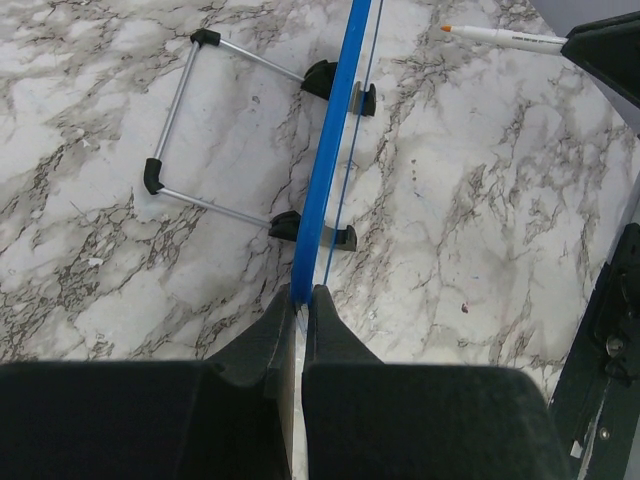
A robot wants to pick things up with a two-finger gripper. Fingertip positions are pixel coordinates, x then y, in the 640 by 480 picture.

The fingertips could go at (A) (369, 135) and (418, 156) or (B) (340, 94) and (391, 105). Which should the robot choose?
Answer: B

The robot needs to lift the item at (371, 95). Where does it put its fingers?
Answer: [[350, 94], [382, 103]]

